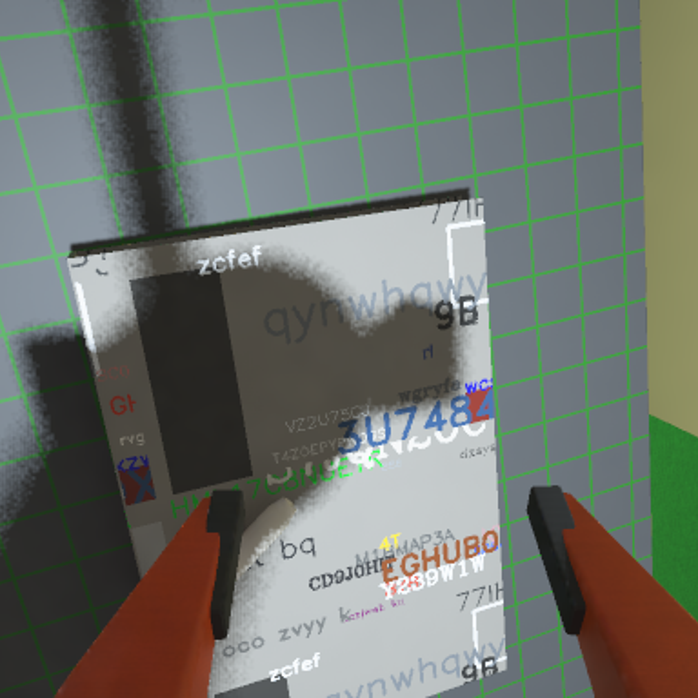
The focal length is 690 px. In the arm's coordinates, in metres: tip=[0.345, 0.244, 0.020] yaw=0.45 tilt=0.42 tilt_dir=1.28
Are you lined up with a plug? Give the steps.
Plug: pixel (264, 533)
Spot straight below the gripper: (276, 360)
Gap right in the image: about -0.009 m
Gap up in the image: about -0.065 m
Image right, in the arm's axes = (cos(yaw), sin(yaw)) = (cos(0.45), sin(0.45)) = (0.900, 0.435)
Image up, in the arm's axes = (-sin(yaw), cos(yaw)) = (-0.435, 0.900)
Move = gap right * image right + gap up * image up = -0.009 * (0.900, 0.435) + (-0.065) * (-0.435, 0.900) = (0.020, -0.062) m
New position = tip + move = (0.345, 0.244) + (0.020, -0.062) = (0.365, 0.182) m
Length of the move = sqrt(0.020^2 + (-0.062)^2) = 0.065 m
Lined up (within 0.02 m)? 0.065 >= 0.02, so no
